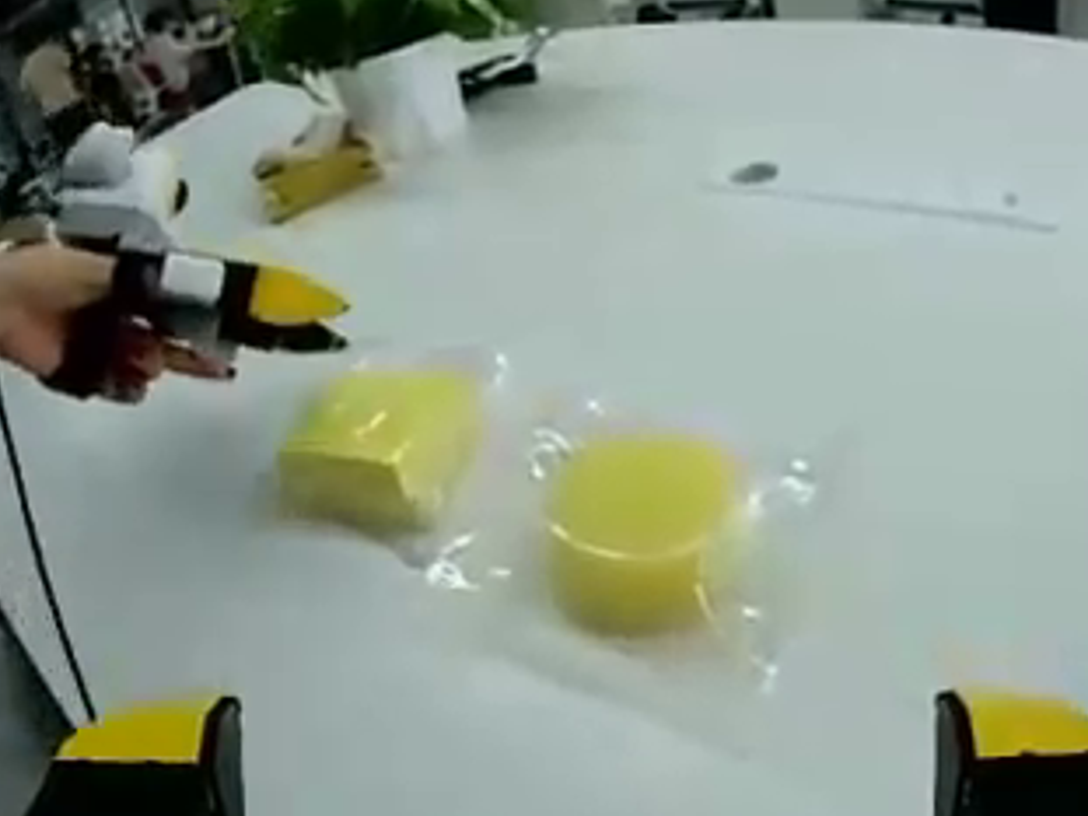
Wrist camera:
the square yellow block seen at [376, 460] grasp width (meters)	0.100
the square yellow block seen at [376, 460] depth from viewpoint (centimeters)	33.7
